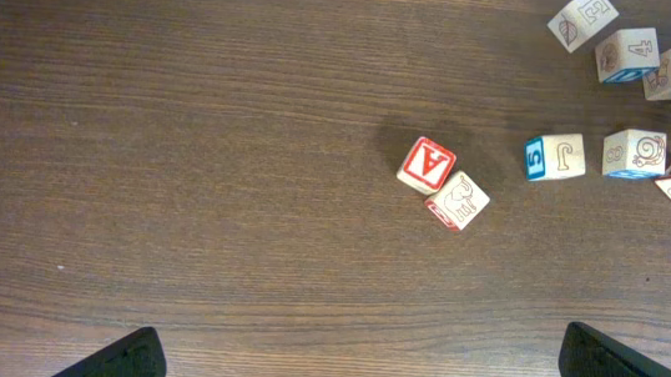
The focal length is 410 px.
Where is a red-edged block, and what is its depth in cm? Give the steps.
Pixel: (429, 161)
Edges: (408, 156), (446, 177)
Size in pixels = sqrt((446 - 408)**2 + (177 - 156)**2) = 43 px
Actual size ~ 3.1 cm
Depth = focal length * actual size / size in pixels = 410 * 3.1 / 43 = 29.6 cm
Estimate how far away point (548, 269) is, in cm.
31.7
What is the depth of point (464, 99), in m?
0.324
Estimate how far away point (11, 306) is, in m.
0.292
